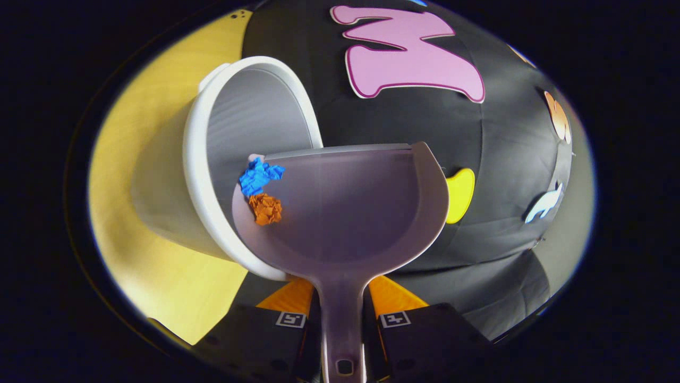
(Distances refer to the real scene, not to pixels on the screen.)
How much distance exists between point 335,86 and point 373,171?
9.24 inches

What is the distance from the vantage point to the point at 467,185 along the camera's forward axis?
1.180 feet

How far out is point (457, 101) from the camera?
246 millimetres

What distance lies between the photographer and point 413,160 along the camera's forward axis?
0.16 m

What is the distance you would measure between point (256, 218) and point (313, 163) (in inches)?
3.40

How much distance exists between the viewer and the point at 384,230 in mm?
142

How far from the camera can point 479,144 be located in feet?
1.01

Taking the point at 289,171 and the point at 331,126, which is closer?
the point at 289,171

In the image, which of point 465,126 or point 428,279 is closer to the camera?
point 465,126

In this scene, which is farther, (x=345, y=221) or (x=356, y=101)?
(x=356, y=101)

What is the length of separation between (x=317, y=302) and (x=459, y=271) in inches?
24.95

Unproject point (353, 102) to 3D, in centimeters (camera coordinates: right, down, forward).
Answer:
(2.3, -20.2, 27.9)

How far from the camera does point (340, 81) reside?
9.89 inches

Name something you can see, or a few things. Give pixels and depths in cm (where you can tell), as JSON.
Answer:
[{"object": "crumpled orange paper ball", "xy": [266, 208]}, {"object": "dustpan", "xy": [340, 213], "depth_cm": 15.4}, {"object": "crumpled blue paper ball", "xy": [258, 176]}]

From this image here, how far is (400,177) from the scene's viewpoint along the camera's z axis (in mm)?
157

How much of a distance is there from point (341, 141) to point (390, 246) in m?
0.26

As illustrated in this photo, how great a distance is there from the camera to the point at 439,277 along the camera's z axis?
0.45 metres

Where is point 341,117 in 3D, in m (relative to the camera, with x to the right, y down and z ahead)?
(0.002, -0.173, 0.299)
